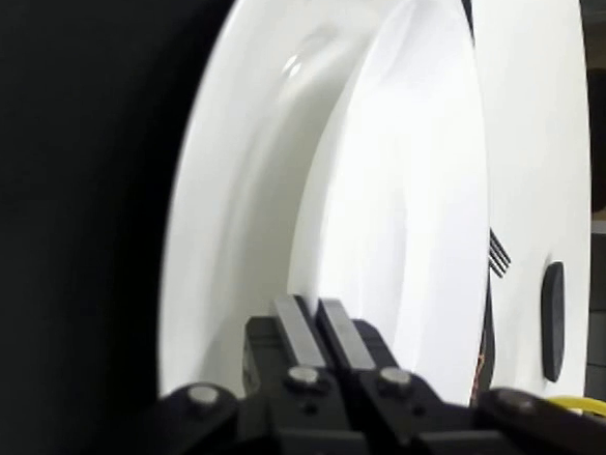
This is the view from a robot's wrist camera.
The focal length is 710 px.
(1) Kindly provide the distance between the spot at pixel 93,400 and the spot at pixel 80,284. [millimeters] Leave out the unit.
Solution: 28
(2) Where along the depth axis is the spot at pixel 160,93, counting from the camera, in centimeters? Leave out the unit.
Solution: 17.2
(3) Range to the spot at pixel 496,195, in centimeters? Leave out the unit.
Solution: 46.8
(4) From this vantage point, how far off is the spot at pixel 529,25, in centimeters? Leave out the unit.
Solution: 51.4
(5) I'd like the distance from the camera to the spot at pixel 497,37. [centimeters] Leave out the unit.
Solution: 44.4
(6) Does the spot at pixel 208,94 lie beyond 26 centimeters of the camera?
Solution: no
